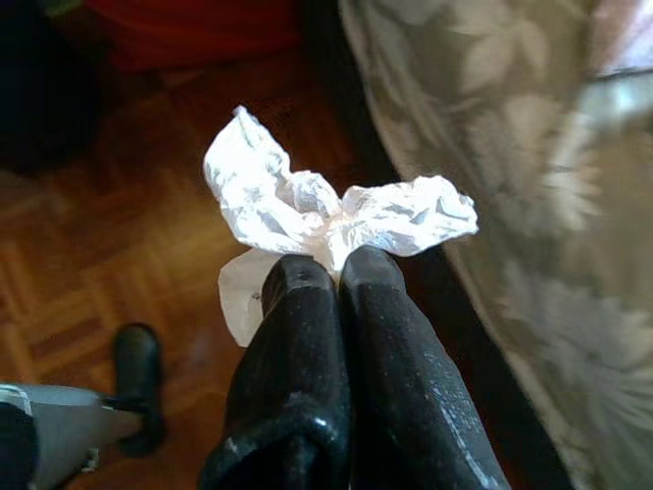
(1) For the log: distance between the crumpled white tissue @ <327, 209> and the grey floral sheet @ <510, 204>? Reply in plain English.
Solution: approx 24.7 centimeters
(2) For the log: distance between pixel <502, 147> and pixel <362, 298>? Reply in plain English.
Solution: approx 26.5 centimeters
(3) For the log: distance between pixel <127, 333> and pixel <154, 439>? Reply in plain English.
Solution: approx 17.3 centimeters
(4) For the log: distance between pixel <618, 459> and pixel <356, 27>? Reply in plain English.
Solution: approx 45.0 centimeters
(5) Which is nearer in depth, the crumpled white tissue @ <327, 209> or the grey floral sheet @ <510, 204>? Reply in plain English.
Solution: Pretty sure it's the crumpled white tissue.
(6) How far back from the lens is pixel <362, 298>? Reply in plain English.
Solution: The depth is 7.0 centimeters.
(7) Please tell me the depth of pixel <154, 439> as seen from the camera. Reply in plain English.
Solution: Depth: 64.8 centimeters.
